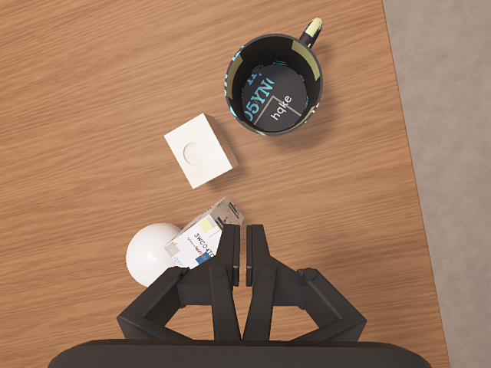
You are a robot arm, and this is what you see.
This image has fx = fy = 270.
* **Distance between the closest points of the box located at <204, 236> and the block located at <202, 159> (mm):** 25
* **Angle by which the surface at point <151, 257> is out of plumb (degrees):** 68
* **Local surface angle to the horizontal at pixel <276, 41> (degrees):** 87
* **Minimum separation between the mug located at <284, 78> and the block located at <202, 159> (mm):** 28
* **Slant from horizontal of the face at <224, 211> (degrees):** 90
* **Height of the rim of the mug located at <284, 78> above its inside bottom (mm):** 67
